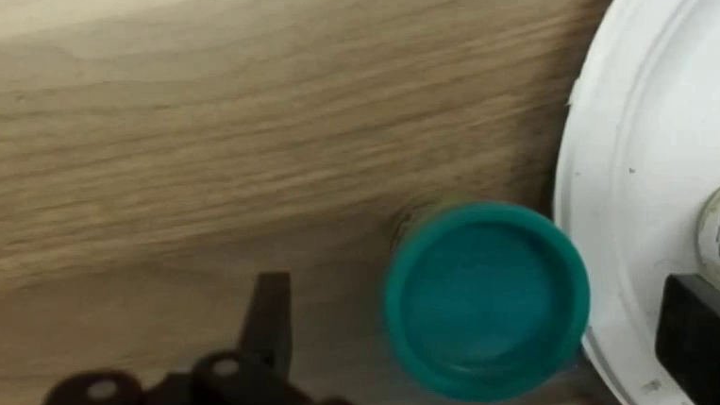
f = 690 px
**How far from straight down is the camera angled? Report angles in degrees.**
Approximately 12 degrees.

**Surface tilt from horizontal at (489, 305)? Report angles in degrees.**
Approximately 1 degree.

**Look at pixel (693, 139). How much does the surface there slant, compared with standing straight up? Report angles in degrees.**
Approximately 90 degrees.

